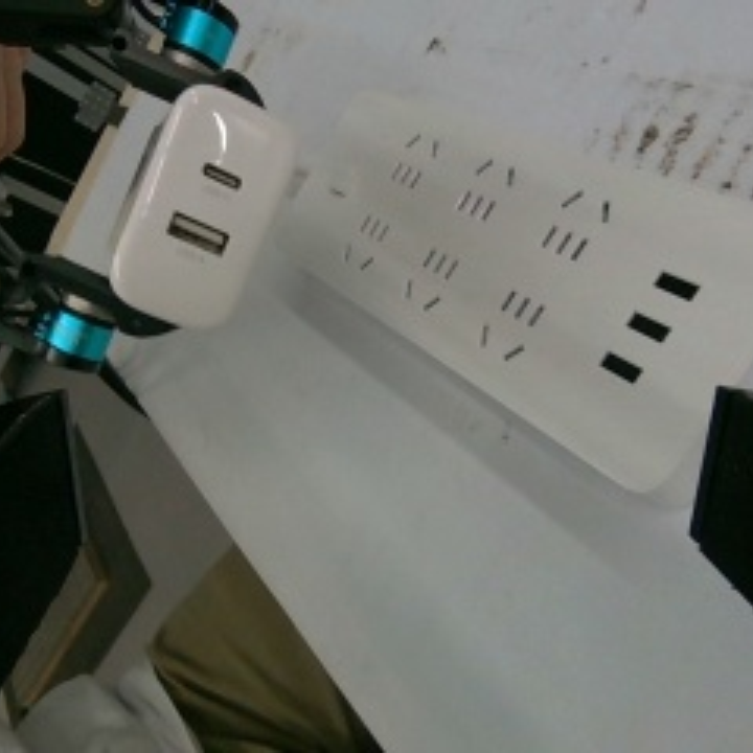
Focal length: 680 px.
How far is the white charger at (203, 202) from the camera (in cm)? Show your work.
Physical size ~ 4.6 cm
Edges: (154, 316), (246, 103)
Size in pixels = sqrt((246 - 154)**2 + (316 - 103)**2) = 232 px
Distance from the camera = focal length * physical size / size in pixels = 680 * 4.6 / 232 = 13.5 cm
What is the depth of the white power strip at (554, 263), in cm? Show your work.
Physical size ~ 8.3 cm
Edges: (475, 383), (617, 169)
Size in pixels = sqrt((617 - 475)**2 + (383 - 169)**2) = 257 px
Distance from the camera = focal length * physical size / size in pixels = 680 * 8.3 / 257 = 22.0 cm
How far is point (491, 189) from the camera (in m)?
0.25
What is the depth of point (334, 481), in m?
0.30
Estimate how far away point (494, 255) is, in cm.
24.4
